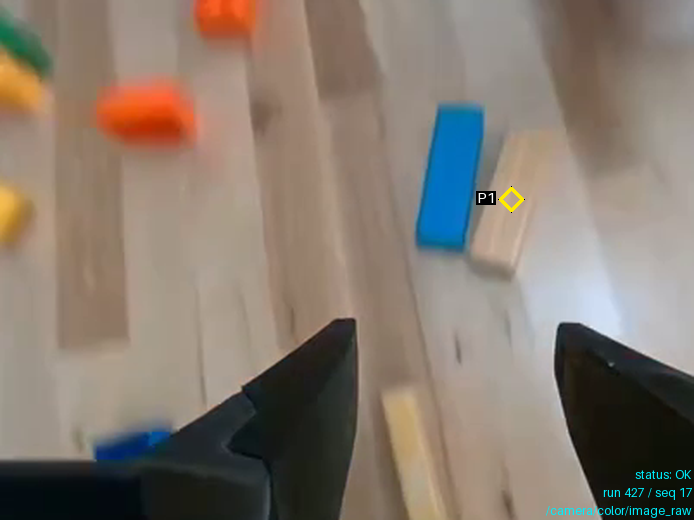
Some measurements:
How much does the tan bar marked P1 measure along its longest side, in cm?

around 8.0cm

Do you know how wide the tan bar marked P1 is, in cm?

Best guess: 2.3cm.

